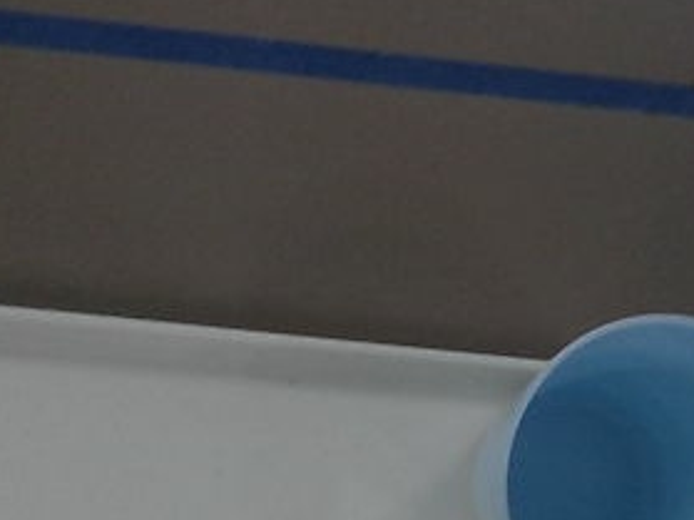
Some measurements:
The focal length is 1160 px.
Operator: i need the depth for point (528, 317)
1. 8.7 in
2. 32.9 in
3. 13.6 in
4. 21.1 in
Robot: 3
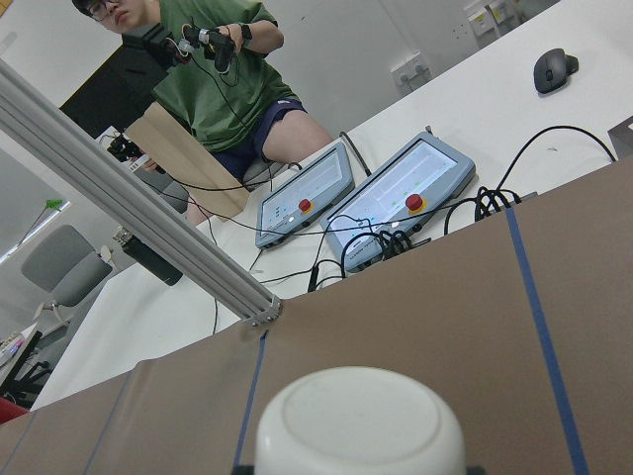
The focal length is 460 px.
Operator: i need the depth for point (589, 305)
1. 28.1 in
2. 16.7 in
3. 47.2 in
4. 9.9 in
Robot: 2
